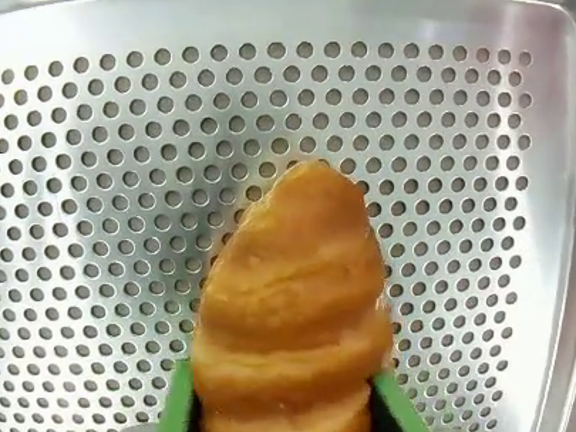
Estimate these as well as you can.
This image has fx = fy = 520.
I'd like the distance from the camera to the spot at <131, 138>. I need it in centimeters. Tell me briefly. About 14.8 centimeters from the camera.
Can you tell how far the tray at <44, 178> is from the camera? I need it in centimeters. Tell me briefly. It's roughly 14.6 centimeters from the lens.
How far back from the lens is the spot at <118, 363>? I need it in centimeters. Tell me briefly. About 16.4 centimeters from the camera.
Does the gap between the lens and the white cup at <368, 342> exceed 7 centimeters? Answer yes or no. This image doesn't seem to have a white cup in it.
